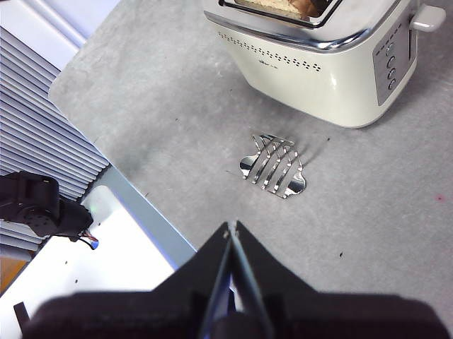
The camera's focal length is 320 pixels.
Q1. How far does the hand need to go straight ahead to be even with the rack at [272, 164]?
A1. 0.357 m

Q2. Left or right: which way must the jaws travel to line up with the rack?
A2. right

